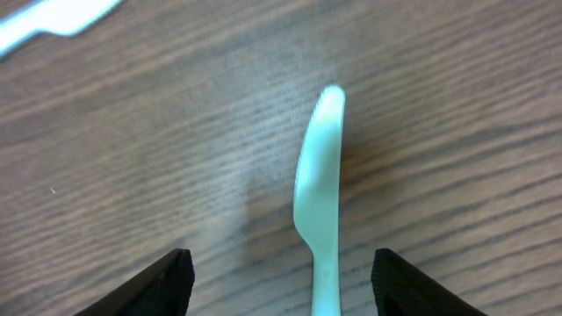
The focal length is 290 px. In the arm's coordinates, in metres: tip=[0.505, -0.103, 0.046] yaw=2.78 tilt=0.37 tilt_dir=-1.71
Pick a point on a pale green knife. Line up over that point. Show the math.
Pale green knife: at (317, 181)
Going straight down, the gripper lands at: (287, 219)
Gap right in the image ≈ 0.015 m
Gap up in the image ≈ 0.020 m
Image right, in the arm's axes = (cos(yaw), sin(yaw)) = (cos(2.78), sin(2.78)) = (-0.935, 0.354)
Image up, in the arm's axes = (-sin(yaw), cos(yaw)) = (-0.354, -0.935)
Move = gap right × image right + gap up × image up = 0.015 × (-0.935, 0.354) + 0.020 × (-0.354, -0.935) = (-0.021, -0.013) m
Goal = tip + move = (0.505, -0.103) + (-0.021, -0.013) = (0.484, -0.116) m
Distance to move = √((-0.021)² + (-0.013)²) = 0.025 m
Lined up before moving (within 0.02 m)? 0.025 ≥ 0.02, so no
